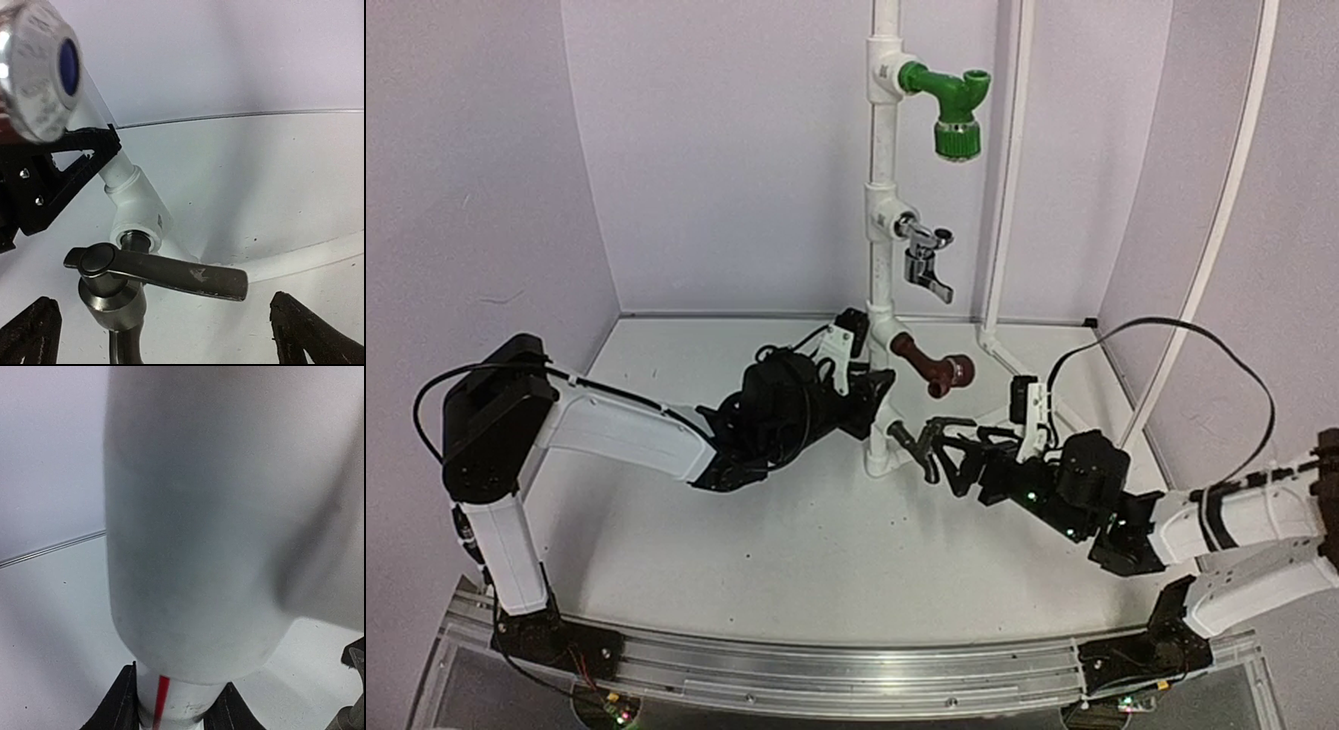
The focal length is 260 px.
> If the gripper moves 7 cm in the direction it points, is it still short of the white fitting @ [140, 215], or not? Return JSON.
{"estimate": true}
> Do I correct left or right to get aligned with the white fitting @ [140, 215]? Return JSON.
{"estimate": "left"}
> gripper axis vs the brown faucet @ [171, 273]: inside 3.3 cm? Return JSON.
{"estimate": true}
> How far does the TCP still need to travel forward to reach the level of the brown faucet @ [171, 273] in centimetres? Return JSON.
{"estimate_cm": 0.6}
